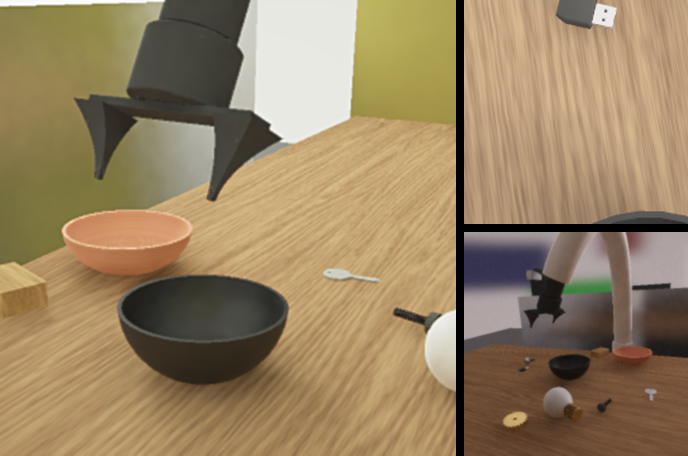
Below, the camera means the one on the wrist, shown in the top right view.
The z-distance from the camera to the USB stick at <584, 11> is 27.8 centimeters.
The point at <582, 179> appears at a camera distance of 28.0 centimeters.
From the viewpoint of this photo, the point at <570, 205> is 28.0 centimeters away.
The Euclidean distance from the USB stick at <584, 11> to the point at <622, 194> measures 10.6 centimeters.
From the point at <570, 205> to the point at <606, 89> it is 6.9 centimeters.
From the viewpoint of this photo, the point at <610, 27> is 27.8 centimeters away.
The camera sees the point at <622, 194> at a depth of 27.8 centimeters.
